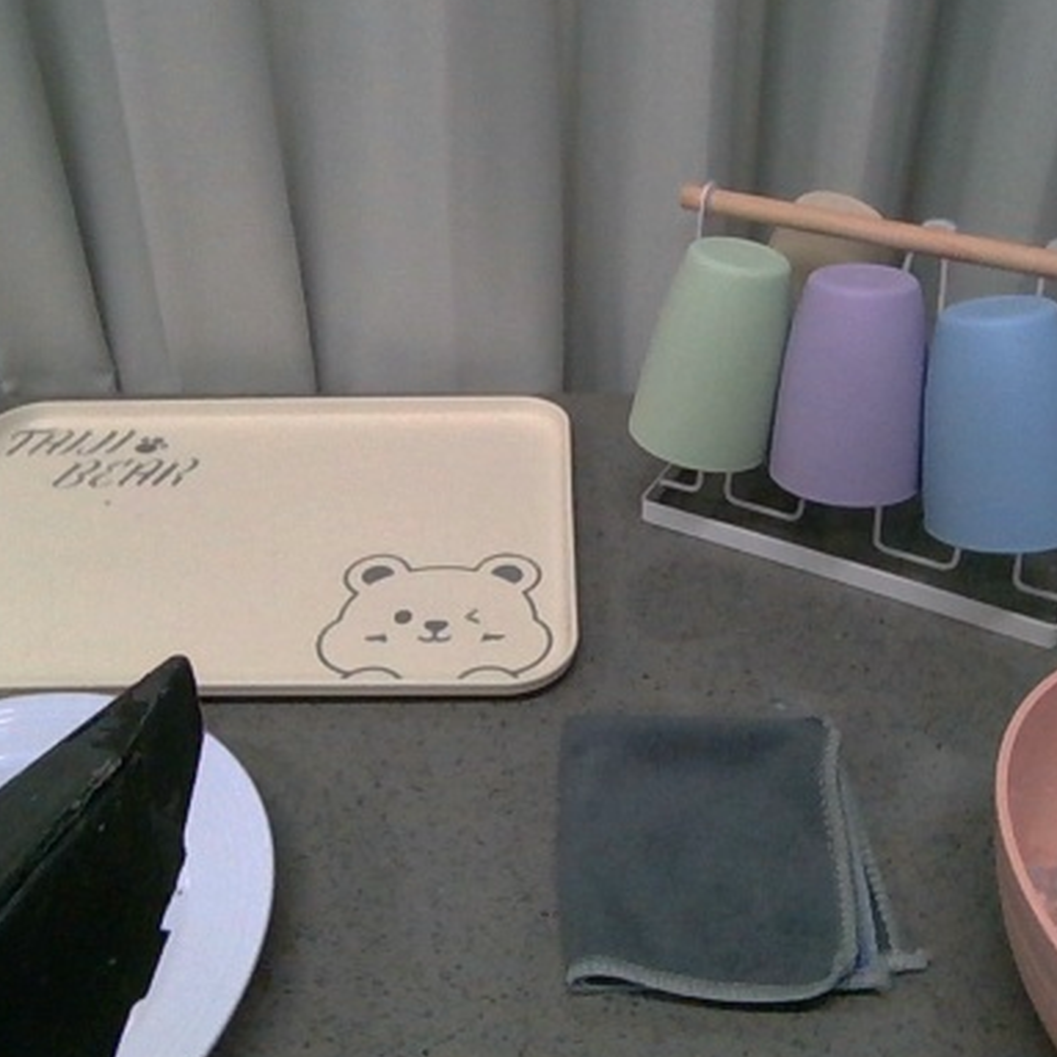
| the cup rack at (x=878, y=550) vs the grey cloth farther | the cup rack |
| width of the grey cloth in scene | 12.3 centimetres |
